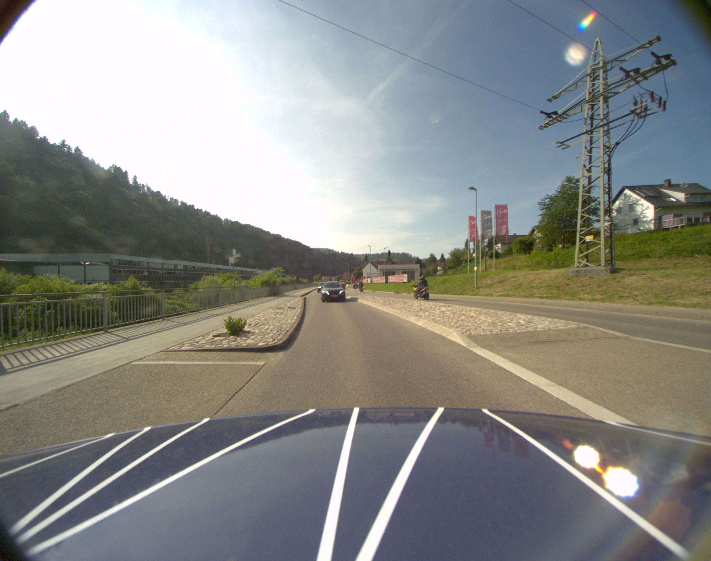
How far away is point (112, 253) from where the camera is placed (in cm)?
6334

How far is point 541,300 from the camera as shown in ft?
45.4

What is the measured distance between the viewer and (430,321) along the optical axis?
8277 mm

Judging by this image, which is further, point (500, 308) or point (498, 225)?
point (498, 225)

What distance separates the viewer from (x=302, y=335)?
8004 millimetres

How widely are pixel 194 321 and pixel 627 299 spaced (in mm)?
18633

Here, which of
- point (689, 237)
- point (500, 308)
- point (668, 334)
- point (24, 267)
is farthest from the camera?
point (24, 267)

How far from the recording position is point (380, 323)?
30.5 ft

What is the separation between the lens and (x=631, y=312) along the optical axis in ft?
29.1

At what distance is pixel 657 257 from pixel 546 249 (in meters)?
26.4

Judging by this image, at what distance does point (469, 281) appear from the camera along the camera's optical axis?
855 inches

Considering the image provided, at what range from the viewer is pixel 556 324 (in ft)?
22.6

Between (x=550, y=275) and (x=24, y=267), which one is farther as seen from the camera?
(x=24, y=267)

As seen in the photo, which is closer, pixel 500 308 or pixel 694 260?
pixel 500 308

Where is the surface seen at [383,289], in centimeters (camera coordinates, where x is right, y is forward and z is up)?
(403, 3732, -97)

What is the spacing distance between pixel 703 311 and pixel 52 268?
104 m

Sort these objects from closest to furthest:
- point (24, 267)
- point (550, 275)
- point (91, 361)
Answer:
point (91, 361)
point (550, 275)
point (24, 267)

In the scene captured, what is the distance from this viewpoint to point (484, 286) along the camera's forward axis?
19.4 m

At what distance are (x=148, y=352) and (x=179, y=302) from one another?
566 centimetres

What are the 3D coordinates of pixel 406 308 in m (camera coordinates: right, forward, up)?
(2.35, 11.84, -1.22)

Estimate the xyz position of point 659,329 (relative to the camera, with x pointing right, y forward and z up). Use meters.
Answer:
(7.98, 6.58, -1.23)

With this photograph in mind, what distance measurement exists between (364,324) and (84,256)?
87812 mm

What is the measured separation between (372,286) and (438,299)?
28413 mm
